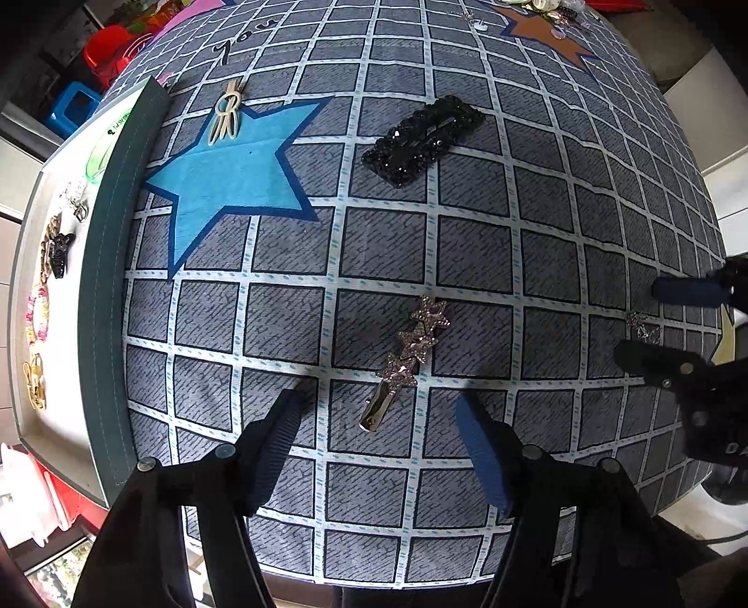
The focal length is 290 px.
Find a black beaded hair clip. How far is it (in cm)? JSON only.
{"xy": [435, 127], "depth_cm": 12.4}
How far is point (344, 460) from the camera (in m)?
0.118
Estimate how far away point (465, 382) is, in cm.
12.1
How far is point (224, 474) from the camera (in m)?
0.064
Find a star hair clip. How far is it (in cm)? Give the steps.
Pixel: (419, 340)
Edge pixels: (368, 431), (437, 302)
Span in the image = √((437 - 368)² + (431 - 302)²) = 146 px
Real span ≈ 6.3 cm
Distance = focal length · real span / span in the image = 290 · 6.3 / 146 = 12.5 cm
